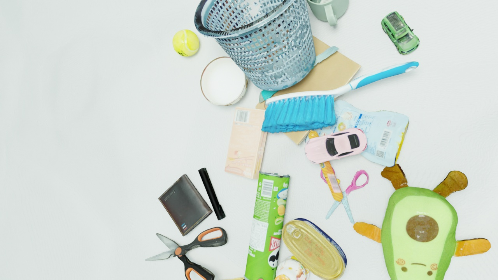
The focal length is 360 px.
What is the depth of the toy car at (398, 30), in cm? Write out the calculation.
Edges: (387, 14), (413, 51)
True size ≈ 9.0 cm
Size in the image = √((413 - 387)² + (51 - 14)²) = 45 px
Depth = focal length × true size / size in the image = 360 × 9.0 / 45 = 72.0 cm
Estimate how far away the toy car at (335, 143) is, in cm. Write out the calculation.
Edges: (305, 153), (366, 138)
True size ≈ 12.5 cm
Size in the image = √((366 - 305)² + (153 - 138)²) = 63 px
Depth = focal length × true size / size in the image = 360 × 12.5 / 63 = 71.4 cm
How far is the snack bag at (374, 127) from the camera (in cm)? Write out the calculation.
Edges: (313, 130), (398, 157)
True size ≈ 18.2 cm
Size in the image = √((398 - 313)² + (157 - 130)²) = 89 px
Depth = focal length × true size / size in the image = 360 × 18.2 / 89 = 73.6 cm
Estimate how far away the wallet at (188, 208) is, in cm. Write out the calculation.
Edges: (170, 186), (198, 224)
True size ≈ 11.8 cm
Size in the image = √((198 - 170)² + (224 - 186)²) = 47 px
Depth = focal length × true size / size in the image = 360 × 11.8 / 47 = 90.4 cm
